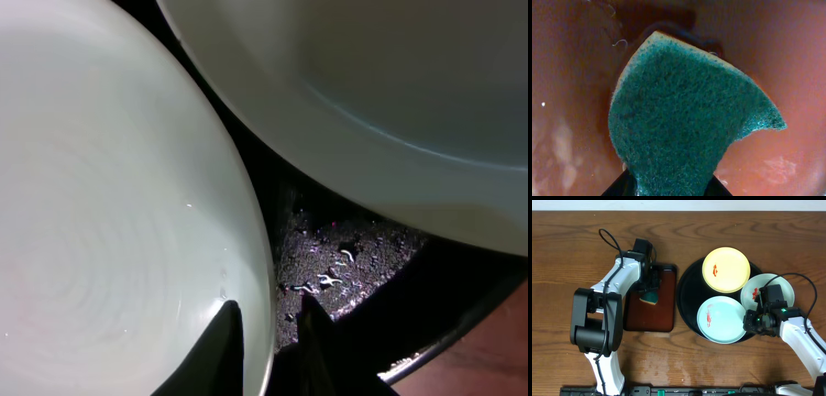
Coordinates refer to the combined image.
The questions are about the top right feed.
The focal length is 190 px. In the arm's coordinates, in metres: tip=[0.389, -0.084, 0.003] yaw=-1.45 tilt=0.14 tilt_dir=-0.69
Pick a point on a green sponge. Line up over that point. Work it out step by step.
Green sponge: at (684, 118)
Where the gripper would land: (665, 174)
Error right in the image ≈ 0.005 m
Error up in the image ≈ 0.038 m
Image right, in the arm's axes = (cos(yaw), sin(yaw)) = (cos(-1.45), sin(-1.45)) = (0.121, -0.993)
Image up, in the arm's axes = (-sin(yaw), cos(yaw)) = (0.993, 0.121)
Move = error right × image right + error up × image up = 0.005 × (0.121, -0.993) + 0.038 × (0.993, 0.121) = (0.038, 0.000) m
New position = tip + move = (0.389, -0.084) + (0.038, 0.000) = (0.427, -0.084) m
Distance to move = √(0.038² + 0.000²) = 0.038 m
Lined up before the move (within 0.02 m)? 0.038 ≥ 0.02, so no
